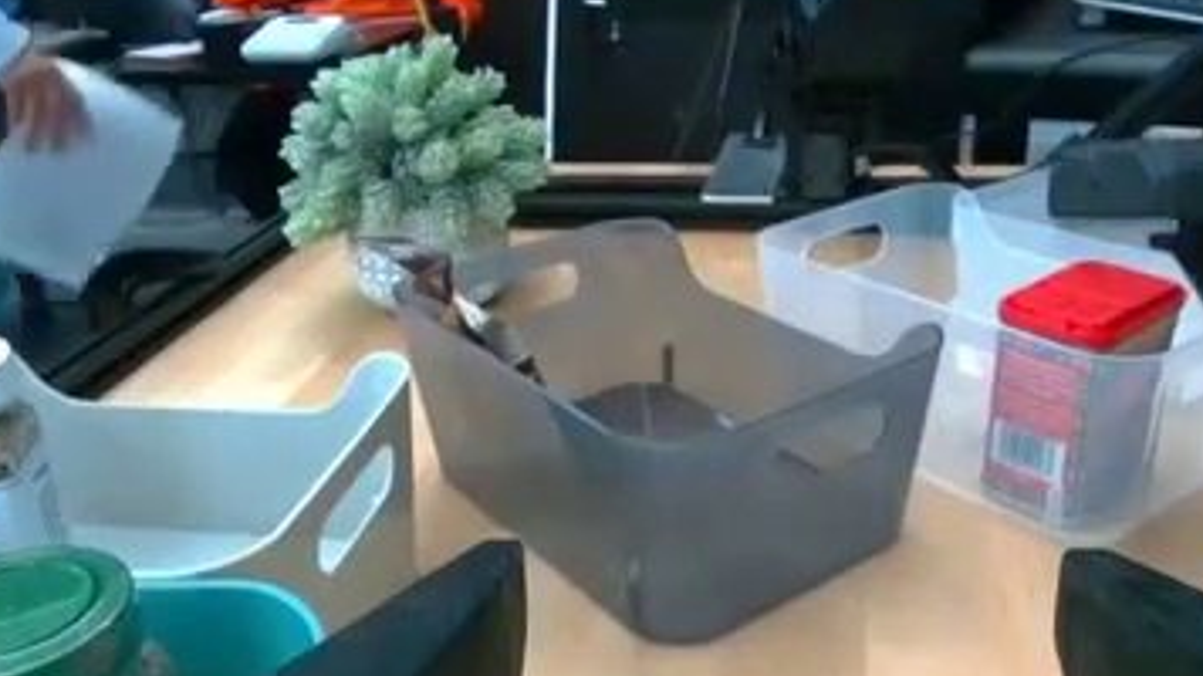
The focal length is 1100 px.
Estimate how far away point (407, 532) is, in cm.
39.4
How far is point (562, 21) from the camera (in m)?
1.179
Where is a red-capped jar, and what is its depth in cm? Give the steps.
Pixel: (1086, 322)
Edge pixels: (1046, 520), (1100, 262)
Span in the image = sqrt((1100 - 1046)^2 + (520 - 262)^2) = 264 px
Physical span ≈ 10.3 cm
Depth = focal length * physical span / span in the image = 1100 * 10.3 / 264 = 42.9 cm
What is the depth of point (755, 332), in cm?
48.3
